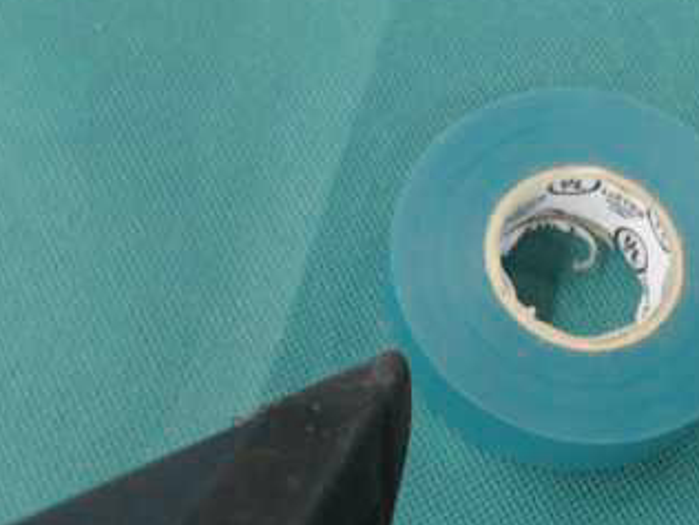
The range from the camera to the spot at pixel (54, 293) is 269 mm.
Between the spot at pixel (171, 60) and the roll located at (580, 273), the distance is 92 mm.
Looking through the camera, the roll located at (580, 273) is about 277 mm away.
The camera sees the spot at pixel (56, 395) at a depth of 261 mm.
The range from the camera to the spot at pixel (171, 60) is 292 mm.
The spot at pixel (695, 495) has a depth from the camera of 261 mm.
